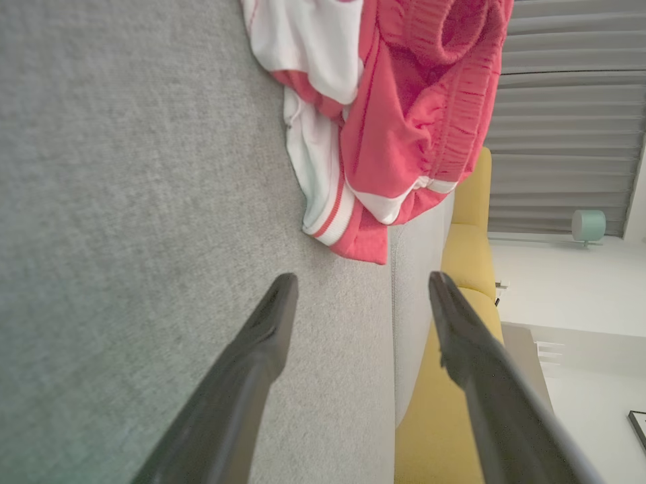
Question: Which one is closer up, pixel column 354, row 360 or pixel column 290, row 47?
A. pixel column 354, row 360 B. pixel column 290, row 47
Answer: B

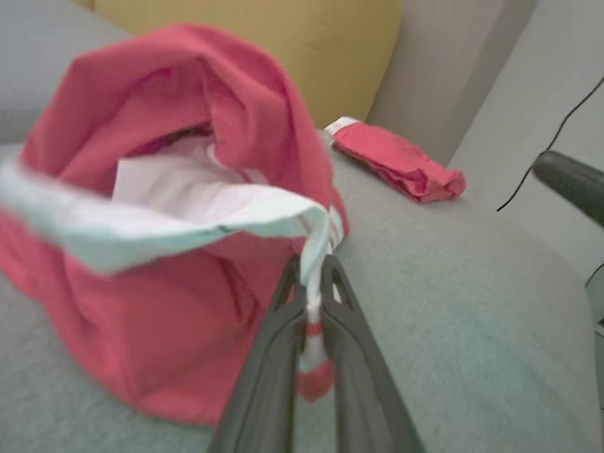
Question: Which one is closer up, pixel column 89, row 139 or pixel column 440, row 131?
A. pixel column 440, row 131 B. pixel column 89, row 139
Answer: B

